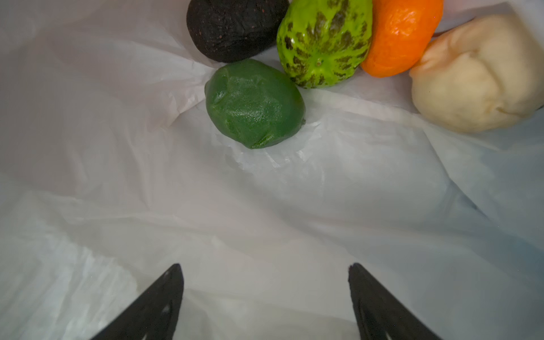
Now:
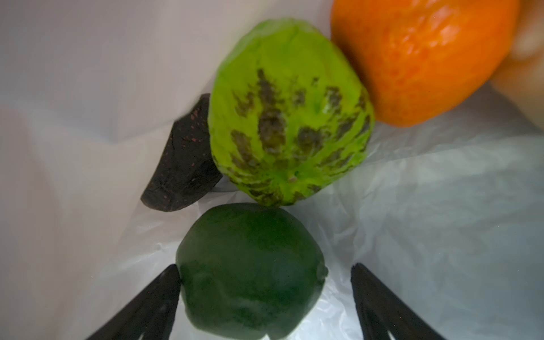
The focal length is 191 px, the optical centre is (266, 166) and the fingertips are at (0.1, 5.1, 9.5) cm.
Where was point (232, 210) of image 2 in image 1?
[270, 66]
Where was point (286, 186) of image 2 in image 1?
[312, 67]
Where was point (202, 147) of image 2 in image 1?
[264, 19]
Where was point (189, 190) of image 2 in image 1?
[238, 44]
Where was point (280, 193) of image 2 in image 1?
[306, 70]
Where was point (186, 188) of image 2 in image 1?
[238, 40]
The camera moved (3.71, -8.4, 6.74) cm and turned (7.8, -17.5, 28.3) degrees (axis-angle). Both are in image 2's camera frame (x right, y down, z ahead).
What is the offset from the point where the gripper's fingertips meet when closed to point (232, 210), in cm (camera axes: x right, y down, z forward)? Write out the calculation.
Same point in image 1: (270, 66)
Lens distortion: small, but non-square pixels can throw off triangulation
Estimated depth ≈ 10.2 cm
Right of the camera ≈ -1.8 cm
Down from the camera ≈ 2.2 cm
From the fingertips = (right, down, depth) - fingertips = (-1.8, 2.2, 10.2) - (0.1, 5.1, 9.5) = (-1.9, -2.9, 0.7) cm
Between the fingers? no
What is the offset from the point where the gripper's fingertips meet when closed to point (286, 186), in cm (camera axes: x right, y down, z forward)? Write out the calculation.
Same point in image 1: (312, 67)
Lens distortion: small, but non-square pixels can throw off triangulation
Estimated depth ≈ 7.8 cm
Right of the camera = (x - centre x) × depth / focal length = (286 - 266) × 7.8 / 191 = 0.8 cm
Down from the camera = (y - centre y) × depth / focal length = (186 - 166) × 7.8 / 191 = 0.8 cm
From the fingertips = (right, down, depth) - fingertips = (0.8, 0.8, 7.8) - (0.1, 5.1, 9.5) = (0.7, -4.3, -1.7) cm
Between the fingers? no
